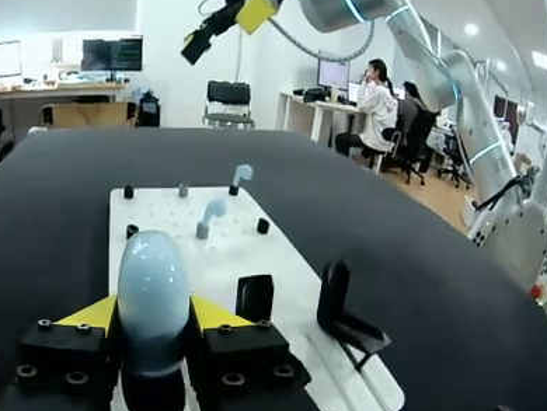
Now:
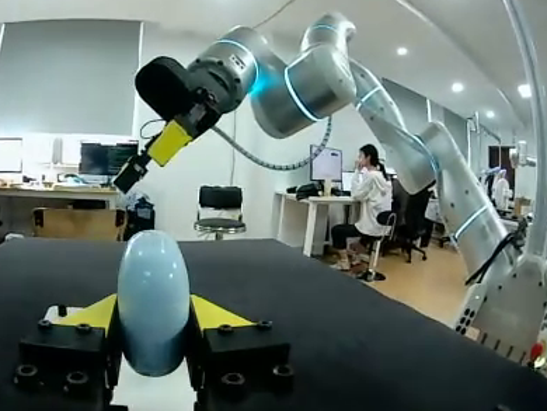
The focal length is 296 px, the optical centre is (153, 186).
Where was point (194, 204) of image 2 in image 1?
[201, 98]
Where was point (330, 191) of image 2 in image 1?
[336, 98]
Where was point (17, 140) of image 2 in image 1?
[15, 43]
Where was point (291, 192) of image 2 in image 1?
[297, 94]
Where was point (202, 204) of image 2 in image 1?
[210, 98]
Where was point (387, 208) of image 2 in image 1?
[392, 125]
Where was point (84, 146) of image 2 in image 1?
[86, 43]
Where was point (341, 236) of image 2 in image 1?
[344, 144]
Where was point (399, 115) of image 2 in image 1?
[425, 35]
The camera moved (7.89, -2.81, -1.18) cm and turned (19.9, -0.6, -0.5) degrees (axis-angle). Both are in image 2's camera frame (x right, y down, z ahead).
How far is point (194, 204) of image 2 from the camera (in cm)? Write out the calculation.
In image 1: (201, 98)
Lens distortion: small
Corrected for the turn = (201, 98) rotated by (-19.9, 0.6, 0.5) degrees = (203, 204)
Shift in x = 203 - 194 = 9 px, too small to triangulate
Depth: about 293.3 cm
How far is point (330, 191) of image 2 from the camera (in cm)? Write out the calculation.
In image 1: (336, 98)
Lens distortion: too large to triangulate
Depth: about 232.3 cm
